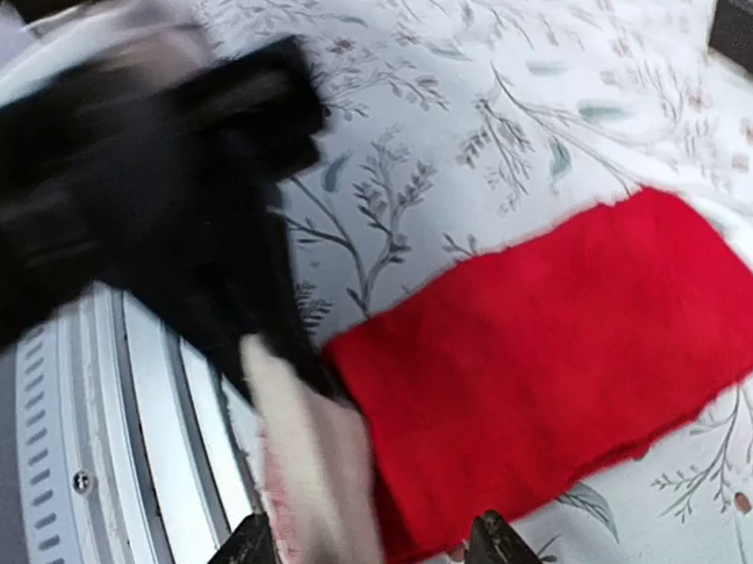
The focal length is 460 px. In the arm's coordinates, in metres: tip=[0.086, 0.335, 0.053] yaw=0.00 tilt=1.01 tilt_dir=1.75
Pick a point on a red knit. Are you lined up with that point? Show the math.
Red knit: at (536, 367)
Where the gripper would land, going straight down: (404, 535)
Gap right in the image: about 0.044 m
Gap up in the image: about 0.047 m
Image right, in the arm's axes = (cos(yaw), sin(yaw)) = (cos(0.00), sin(0.00)) = (1.000, 0.000)
Image up, in the arm's axes = (-sin(yaw), cos(yaw)) = (0.000, 1.000)
Move = gap right * image right + gap up * image up = 0.044 * (1.000, 0.000) + 0.047 * (0.000, 1.000) = (0.044, 0.047) m
Target = tip + move = (0.086, 0.335) + (0.044, 0.047) = (0.130, 0.382) m
Length of the move = sqrt(0.044^2 + 0.047^2) = 0.064 m
Lined up (within 0.02 m)? 0.064 >= 0.02, so no
